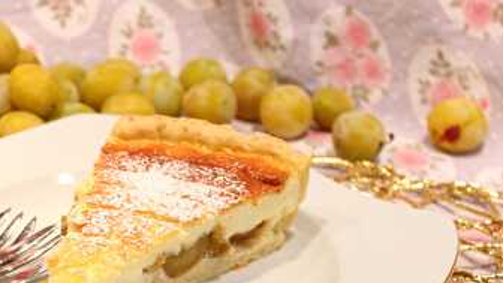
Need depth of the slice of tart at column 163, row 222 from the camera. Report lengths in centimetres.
51.0 centimetres
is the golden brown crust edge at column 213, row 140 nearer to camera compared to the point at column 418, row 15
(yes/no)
Yes
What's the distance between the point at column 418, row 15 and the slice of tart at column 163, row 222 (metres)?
0.227 metres
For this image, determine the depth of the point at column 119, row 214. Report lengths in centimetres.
51.2 centimetres
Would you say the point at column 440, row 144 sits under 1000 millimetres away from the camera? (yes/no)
Yes
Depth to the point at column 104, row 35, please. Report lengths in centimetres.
74.5 centimetres
